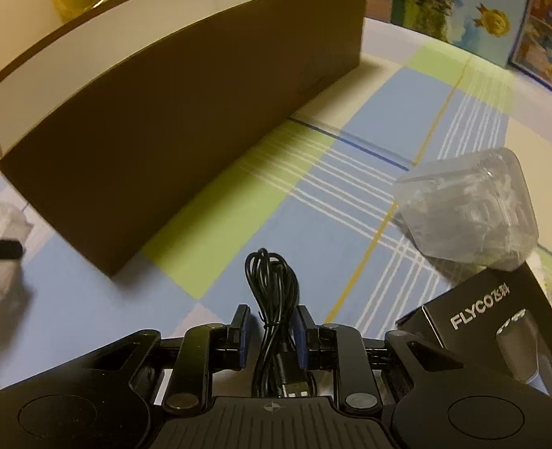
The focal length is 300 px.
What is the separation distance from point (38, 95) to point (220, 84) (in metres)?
0.247

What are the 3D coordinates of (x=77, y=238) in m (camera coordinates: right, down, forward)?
(-0.112, 0.007, 0.146)

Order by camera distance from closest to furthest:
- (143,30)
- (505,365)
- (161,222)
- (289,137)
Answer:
(505,365) < (161,222) < (289,137) < (143,30)

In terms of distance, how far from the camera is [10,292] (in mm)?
181

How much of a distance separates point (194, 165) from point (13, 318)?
194mm

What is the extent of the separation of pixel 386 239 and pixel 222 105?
0.454 ft

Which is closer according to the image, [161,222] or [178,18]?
[161,222]

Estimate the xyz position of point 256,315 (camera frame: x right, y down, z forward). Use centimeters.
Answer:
(-1.0, 4.7, 15.3)

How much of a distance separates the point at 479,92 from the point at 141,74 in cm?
36.4

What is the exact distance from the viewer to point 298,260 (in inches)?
7.37

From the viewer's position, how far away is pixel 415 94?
0.281 metres

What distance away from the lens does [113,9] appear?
0.847 feet

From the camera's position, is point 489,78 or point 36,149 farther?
point 489,78

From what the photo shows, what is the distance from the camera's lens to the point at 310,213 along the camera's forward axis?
0.206 m

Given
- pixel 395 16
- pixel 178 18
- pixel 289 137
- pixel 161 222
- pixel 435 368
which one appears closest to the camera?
pixel 435 368

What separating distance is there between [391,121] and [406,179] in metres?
0.113

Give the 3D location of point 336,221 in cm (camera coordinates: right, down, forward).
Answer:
(4.0, -0.2, 20.2)

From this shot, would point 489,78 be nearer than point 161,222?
No

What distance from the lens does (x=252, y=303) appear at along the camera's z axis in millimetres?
171

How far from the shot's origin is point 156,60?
0.130 metres

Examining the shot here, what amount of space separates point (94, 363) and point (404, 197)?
17.6 cm

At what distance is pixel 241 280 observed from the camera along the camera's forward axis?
18.1 cm

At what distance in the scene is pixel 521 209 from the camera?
11.2 cm
